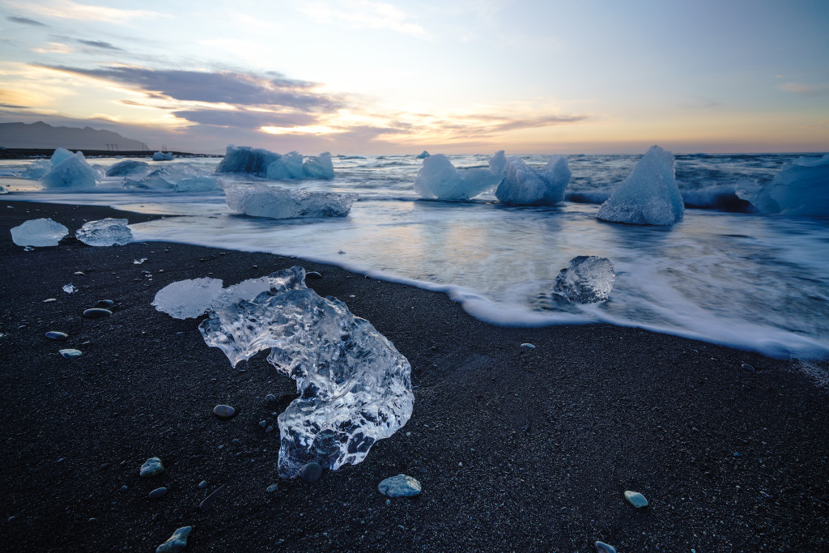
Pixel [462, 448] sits 1132 mm from the camera.
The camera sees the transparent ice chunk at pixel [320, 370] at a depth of 1284 mm.
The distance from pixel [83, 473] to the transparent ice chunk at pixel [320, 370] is 570 mm.
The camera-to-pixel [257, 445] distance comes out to 1123 mm.
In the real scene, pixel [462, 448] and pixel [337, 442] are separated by 306 mm, point to point.
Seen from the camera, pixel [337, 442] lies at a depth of 1097 mm.
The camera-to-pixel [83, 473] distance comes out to 1030 mm.
